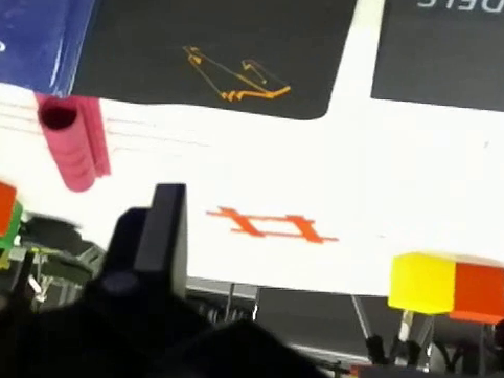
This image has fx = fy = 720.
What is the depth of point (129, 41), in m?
0.367
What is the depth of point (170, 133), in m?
0.499
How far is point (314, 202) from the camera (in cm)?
60.2
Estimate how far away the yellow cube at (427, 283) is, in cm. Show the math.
Real size ≈ 6.3 cm
Edge pixels: (390, 280), (454, 286)
Size in the image = √((454 − 390)² + (286 − 280)²) = 64 px
Depth = focal length × real size ÷ size in the image = 720 × 6.3 ÷ 64 = 70.9 cm
